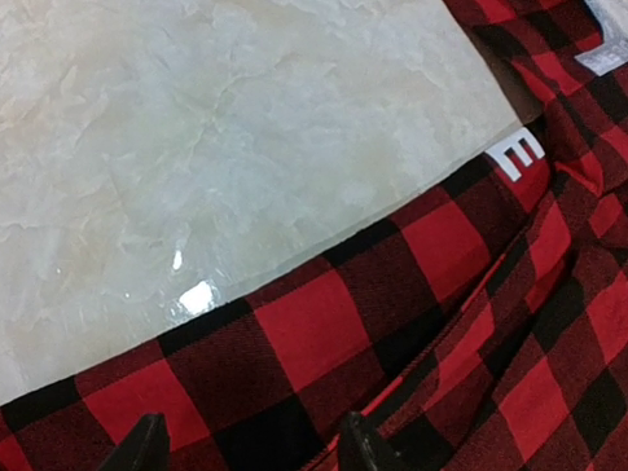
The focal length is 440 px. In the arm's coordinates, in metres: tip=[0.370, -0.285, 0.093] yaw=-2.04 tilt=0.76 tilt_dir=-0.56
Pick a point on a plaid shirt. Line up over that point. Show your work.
Plaid shirt: at (490, 321)
Where the gripper would land: (235, 399)
Gap right in the picture ~ 0.112 m
Gap up in the picture ~ 0.029 m
Picture right, in the arm's axes = (cos(yaw), sin(yaw)) = (cos(-2.04), sin(-2.04)) = (-0.452, -0.892)
Picture up, in the arm's axes = (-sin(yaw), cos(yaw)) = (0.892, -0.452)
Move = gap right * picture right + gap up * picture up = 0.112 * (-0.452, -0.892) + 0.029 * (0.892, -0.452) = (-0.025, -0.113) m
Goal = tip + move = (0.370, -0.285) + (-0.025, -0.113) = (0.345, -0.398) m
Distance to move = sqrt((-0.025)**2 + (-0.113)**2) = 0.116 m
Already lined up (within 0.02 m)? 0.116 >= 0.02, so no
